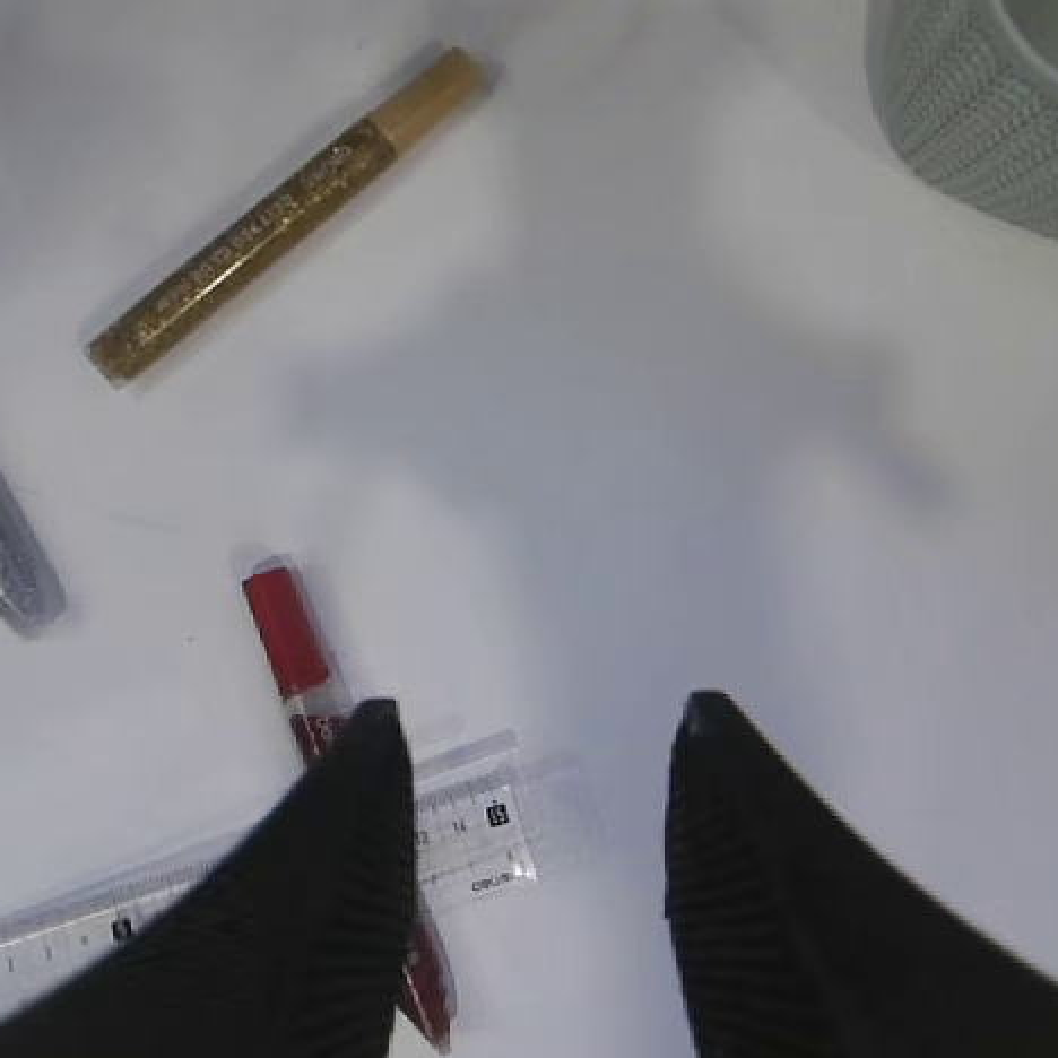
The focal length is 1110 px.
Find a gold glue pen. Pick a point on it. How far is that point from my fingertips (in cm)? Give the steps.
Where the fingertips would meet: at (537, 728), depth ≈ 12.1 cm
Gold glue pen: at (365, 152), depth ≈ 30.0 cm
Forward = object depth − fingertip depth = 30.0 − 12.1 = 17.9 cm
Right of the fingertips ≈ -4.8 cm
Down from the fingertips ≈ -11.8 cm
Distance = √(forward² + right² + down²) = √(17.9² + (-4.8)² + (-11.8)²) = 22.0 cm
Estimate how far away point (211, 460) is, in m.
0.303
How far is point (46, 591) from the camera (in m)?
0.298
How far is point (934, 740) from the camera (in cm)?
30.7
